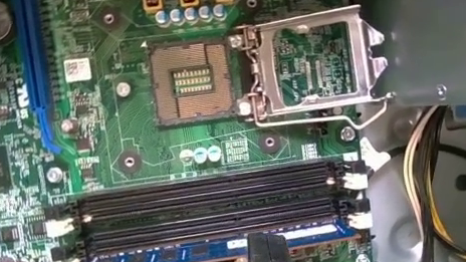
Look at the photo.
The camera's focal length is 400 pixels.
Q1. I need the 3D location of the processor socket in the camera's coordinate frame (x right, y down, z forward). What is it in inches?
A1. (-1.0, -0.9, 8.3)

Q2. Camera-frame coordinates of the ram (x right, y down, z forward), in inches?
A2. (-1.3, 2.5, 7.5)

